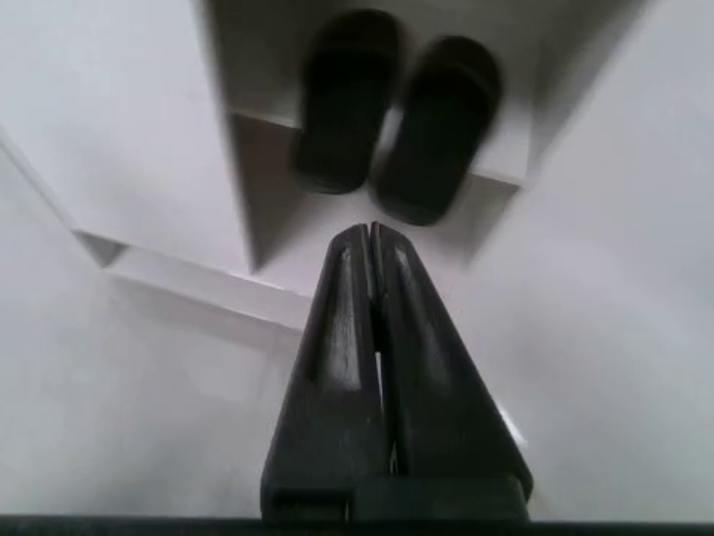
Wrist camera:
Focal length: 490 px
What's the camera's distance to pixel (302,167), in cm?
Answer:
45.3 centimetres
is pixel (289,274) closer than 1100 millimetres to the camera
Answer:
Yes
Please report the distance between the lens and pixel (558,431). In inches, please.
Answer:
27.7 inches
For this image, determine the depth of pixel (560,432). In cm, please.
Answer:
70.3 centimetres
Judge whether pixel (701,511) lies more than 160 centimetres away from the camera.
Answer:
No
